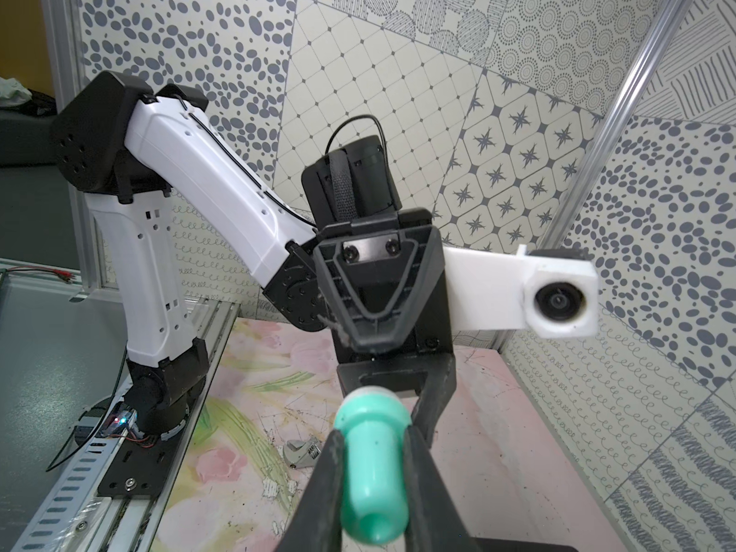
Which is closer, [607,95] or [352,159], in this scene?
[352,159]

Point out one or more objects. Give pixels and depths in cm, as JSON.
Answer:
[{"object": "teal stamp", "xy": [375, 491], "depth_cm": 6.8}]

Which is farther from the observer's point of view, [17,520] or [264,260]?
[17,520]

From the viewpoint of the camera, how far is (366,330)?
0.11m

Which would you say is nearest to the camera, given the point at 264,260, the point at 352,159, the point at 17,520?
the point at 352,159

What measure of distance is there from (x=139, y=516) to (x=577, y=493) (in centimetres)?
69.2

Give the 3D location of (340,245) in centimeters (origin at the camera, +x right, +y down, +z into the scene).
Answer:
(-1.4, -1.4, 15.4)

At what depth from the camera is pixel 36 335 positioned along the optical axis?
1.770ft

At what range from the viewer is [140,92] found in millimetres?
260

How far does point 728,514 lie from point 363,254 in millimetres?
654

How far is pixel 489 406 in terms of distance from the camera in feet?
2.27

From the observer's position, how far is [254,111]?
56.6 centimetres

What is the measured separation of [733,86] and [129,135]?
840mm

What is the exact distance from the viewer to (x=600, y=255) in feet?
2.18

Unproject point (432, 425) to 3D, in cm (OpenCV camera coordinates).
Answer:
(2.8, 5.9, 13.3)

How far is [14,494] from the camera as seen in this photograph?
0.36 m

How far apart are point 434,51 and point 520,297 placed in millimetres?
556

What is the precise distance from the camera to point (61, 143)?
0.28 metres
